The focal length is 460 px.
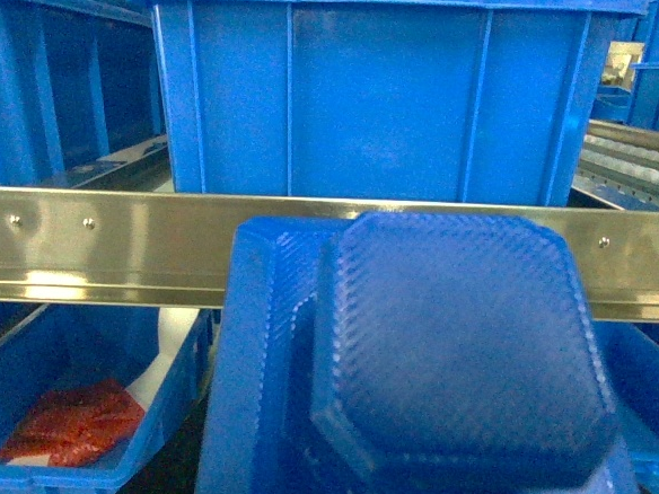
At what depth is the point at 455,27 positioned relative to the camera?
0.30 meters

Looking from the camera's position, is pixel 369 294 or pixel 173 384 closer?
pixel 369 294

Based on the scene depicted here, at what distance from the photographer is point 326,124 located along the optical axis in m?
0.33

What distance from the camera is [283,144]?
13.24 inches

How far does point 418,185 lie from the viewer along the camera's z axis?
349 millimetres

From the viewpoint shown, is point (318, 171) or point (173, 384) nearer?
point (318, 171)

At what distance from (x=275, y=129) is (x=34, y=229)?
197 mm

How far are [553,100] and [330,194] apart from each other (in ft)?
0.57

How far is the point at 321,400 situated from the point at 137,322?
1019mm

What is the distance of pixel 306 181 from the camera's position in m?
0.35

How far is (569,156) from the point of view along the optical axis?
13.52 inches

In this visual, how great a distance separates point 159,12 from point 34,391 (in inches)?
34.42

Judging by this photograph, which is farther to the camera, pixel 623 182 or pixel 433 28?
pixel 623 182

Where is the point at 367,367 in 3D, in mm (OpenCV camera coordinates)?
(5, 17, 64)

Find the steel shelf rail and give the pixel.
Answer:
(129, 246)

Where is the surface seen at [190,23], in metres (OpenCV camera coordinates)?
(-0.091, -0.146, 0.299)

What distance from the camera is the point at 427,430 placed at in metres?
0.06

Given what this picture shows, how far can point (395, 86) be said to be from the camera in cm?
32.0
